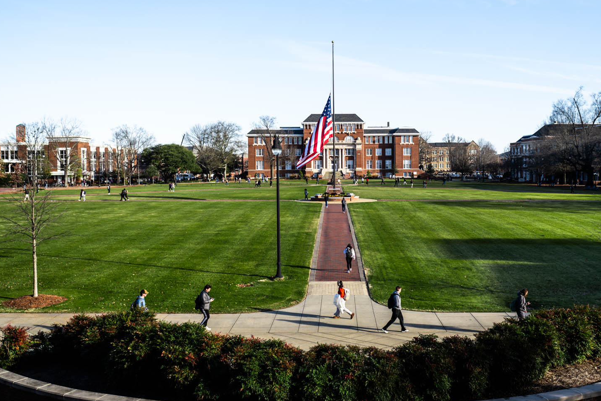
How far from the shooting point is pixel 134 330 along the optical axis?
1122cm

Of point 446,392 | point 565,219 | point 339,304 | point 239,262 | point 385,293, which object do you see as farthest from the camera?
point 565,219

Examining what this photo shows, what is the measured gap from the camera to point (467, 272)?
24.4m

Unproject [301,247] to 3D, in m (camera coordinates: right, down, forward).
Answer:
(0.09, 2.84, 31.14)

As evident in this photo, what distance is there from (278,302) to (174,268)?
7.70 meters

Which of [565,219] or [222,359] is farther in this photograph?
[565,219]

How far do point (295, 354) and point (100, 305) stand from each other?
40.4 ft

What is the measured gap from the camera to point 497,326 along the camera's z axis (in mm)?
11373

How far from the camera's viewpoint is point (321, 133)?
41672 millimetres

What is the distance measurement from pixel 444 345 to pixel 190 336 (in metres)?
5.26

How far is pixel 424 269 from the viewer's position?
2516 cm

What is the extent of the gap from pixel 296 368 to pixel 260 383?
2.42 feet

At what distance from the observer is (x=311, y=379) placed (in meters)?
9.29

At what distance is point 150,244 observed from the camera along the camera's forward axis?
32.1 m

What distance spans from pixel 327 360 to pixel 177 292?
43.2ft

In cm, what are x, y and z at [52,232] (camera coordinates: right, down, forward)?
(-1737, 221, 3719)

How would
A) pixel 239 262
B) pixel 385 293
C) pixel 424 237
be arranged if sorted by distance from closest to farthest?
pixel 385 293, pixel 239 262, pixel 424 237

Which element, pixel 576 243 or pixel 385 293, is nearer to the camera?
pixel 385 293

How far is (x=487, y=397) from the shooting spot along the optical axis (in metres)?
9.64

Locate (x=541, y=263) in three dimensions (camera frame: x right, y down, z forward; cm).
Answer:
(1280, 334, 2613)

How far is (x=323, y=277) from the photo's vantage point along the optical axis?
24410 mm

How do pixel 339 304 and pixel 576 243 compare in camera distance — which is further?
pixel 576 243

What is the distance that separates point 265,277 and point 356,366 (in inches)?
579
